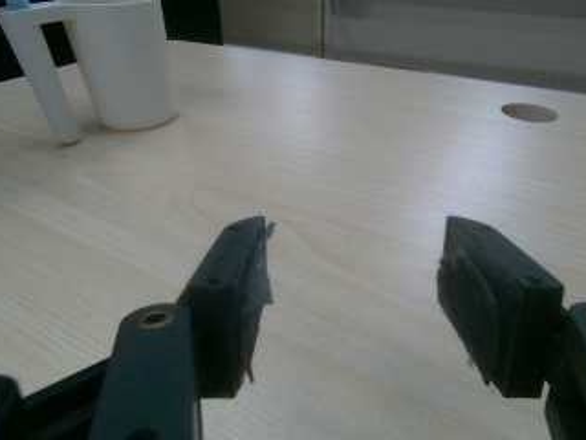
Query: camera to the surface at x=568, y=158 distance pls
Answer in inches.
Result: Around 10.6 in.
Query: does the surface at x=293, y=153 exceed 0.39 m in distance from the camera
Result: no
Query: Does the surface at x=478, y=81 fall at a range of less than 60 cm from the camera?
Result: yes
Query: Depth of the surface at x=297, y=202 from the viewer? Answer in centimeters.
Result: About 24.6 cm from the camera.
